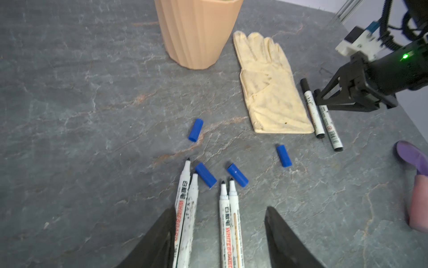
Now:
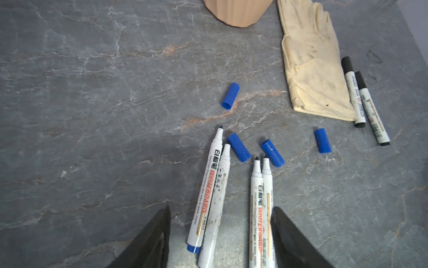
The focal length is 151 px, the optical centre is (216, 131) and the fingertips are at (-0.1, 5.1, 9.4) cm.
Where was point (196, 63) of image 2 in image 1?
[164, 106]
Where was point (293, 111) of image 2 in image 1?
[255, 133]
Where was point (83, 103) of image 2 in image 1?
[64, 158]
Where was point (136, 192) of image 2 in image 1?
[113, 231]
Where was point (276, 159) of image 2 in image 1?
[241, 179]
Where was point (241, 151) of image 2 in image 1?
[207, 178]
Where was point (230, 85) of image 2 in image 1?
[195, 121]
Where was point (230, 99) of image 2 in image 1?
[195, 134]
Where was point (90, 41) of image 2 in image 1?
[70, 103]
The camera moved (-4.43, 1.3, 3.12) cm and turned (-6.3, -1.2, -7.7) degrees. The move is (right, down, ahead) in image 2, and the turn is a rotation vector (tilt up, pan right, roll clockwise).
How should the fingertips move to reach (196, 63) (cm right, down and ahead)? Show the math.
Match in image 1: (164, 106)
Lens distortion: small
Without the rotation = (164, 106) rotated by (6.3, 1.2, 7.7) degrees = (171, 82)
Parallax in x = 171 - 196 = -25 px
Pixels from centre = 171 - 216 = -45 px
Depth = (focal length * move right - pixels from centre * move ahead) / parallax = (151 * (-4.43) - (-45) * 3.12) / (-25) = (-668.93 - (-140.4)) / (-25) = -528.53 / (-25) = 21.1 cm
Right of the camera ≈ -2.9 cm
Down from the camera ≈ -9.0 cm
Offset = (right, down, depth) - fingertips = (-2.9, -9.0, 21.1) - (-0.1, 5.1, 9.4) = (-2.8, -14.1, 11.7) cm
Would the fingertips close on that exact spot? no
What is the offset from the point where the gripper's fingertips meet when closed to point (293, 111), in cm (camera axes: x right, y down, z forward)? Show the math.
Match in image 1: (255, 133)
Lens distortion: small
Without the rotation = (255, 133) rotated by (6.3, 1.2, 7.7) degrees = (259, 122)
Parallax in x = 259 - 293 = -34 px
Pixels from centre = 259 - 216 = 43 px
Depth = (focal length * move right - pixels from centre * move ahead) / parallax = (151 * (-4.43) - 43 * 3.12) / (-34) = (-668.93 - 134.16) / (-34) = -803.09 / (-34) = 23.6 cm
Right of the camera = (x - centre x) * depth / focal length = (293 - 216) * 23.6 / 151 = 12.0 cm
Down from the camera = (y - centre y) * depth / focal length = (111 - 131) * 23.6 / 151 = -3.1 cm
Offset = (right, down, depth) - fingertips = (12.0, -3.1, 23.6) - (-0.1, 5.1, 9.4) = (12.1, -8.2, 14.2) cm
Would the fingertips close on that exact spot? no
